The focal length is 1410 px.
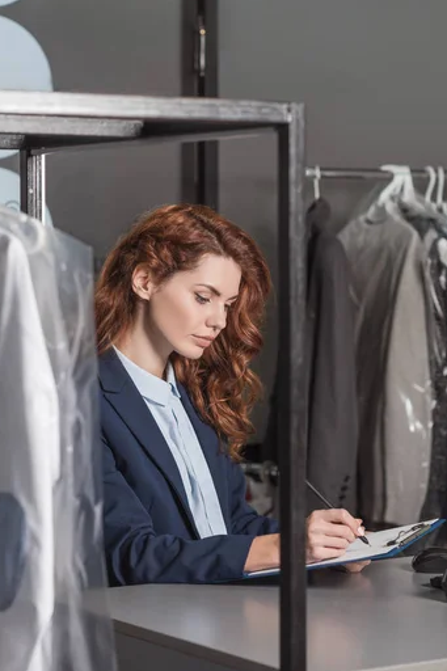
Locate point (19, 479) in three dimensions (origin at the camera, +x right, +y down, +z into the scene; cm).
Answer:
(-20, 14, 139)

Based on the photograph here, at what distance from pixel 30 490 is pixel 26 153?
0.87 meters

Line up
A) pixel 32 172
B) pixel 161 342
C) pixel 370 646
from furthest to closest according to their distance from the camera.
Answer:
pixel 161 342 → pixel 32 172 → pixel 370 646

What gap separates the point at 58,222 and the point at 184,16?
0.75 metres

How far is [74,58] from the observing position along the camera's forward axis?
3949 millimetres

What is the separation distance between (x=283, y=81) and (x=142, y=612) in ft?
8.29

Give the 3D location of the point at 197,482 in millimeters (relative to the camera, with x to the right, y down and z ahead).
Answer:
(-47, 264, 2515)

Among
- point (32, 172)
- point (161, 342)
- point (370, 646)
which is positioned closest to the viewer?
point (370, 646)

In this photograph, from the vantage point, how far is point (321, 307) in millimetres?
3663

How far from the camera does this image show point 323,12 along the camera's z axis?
4.28 m

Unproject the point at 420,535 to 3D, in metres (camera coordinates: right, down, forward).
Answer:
(0.32, 0.33, 2.29)

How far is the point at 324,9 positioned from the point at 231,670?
2.90 meters

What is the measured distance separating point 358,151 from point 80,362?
2.99 meters

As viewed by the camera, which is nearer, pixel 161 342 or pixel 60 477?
pixel 60 477

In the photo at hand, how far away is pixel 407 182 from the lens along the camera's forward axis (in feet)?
13.0

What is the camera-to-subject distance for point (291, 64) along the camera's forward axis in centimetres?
425

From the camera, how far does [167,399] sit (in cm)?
256

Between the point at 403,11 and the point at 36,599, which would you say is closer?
the point at 36,599

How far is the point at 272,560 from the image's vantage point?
2.15 metres

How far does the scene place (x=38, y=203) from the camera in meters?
2.19

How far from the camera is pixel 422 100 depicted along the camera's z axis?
4360 millimetres

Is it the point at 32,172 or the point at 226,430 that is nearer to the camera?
the point at 32,172

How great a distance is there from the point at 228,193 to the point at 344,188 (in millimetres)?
344
